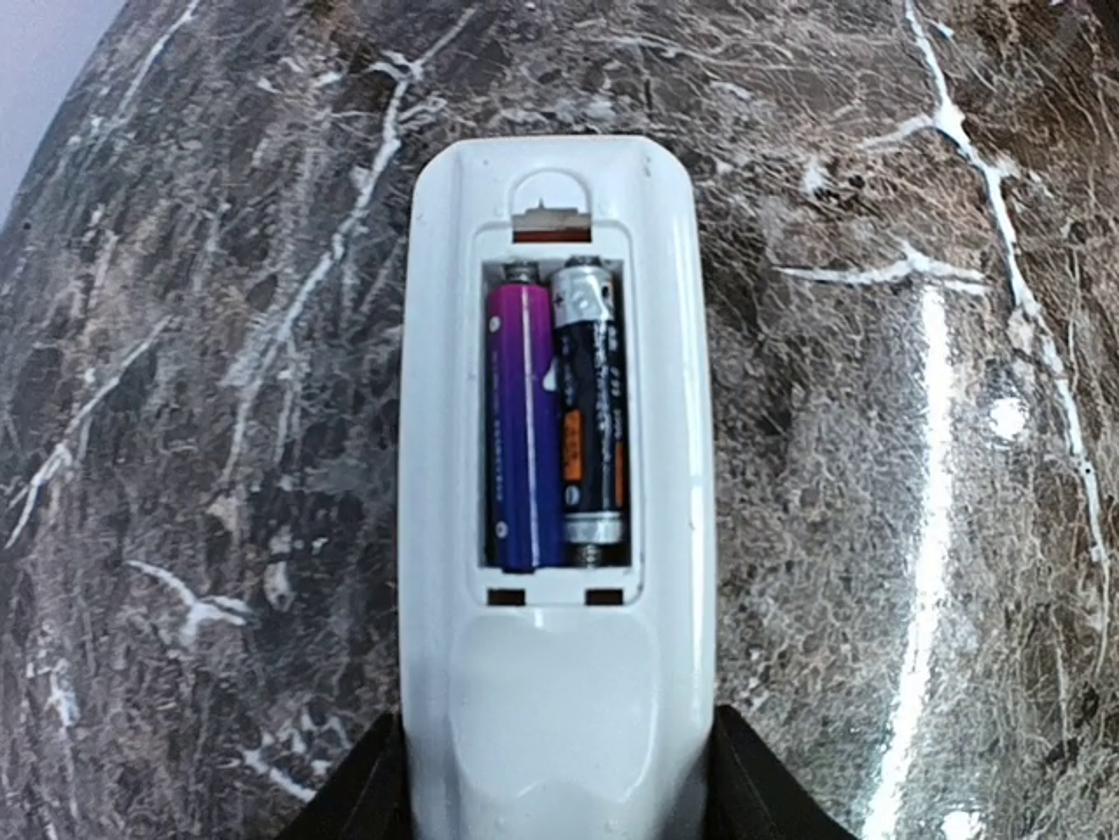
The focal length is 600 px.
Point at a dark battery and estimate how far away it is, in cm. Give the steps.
Position in the image: (591, 412)
Opposite edges: (584, 257), (599, 561)
Size in the image = √((599 - 584)² + (561 - 257)²) = 304 px
Real size ≈ 4.6 cm
Distance from the camera = focal length · real size / size in the image = 600 · 4.6 / 304 = 9.1 cm
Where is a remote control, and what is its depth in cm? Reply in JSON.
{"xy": [555, 700], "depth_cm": 7.8}
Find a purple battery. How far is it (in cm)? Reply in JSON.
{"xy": [521, 429], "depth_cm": 8.7}
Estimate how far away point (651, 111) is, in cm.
19.4
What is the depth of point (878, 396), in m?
0.155
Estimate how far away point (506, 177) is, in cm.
9.3
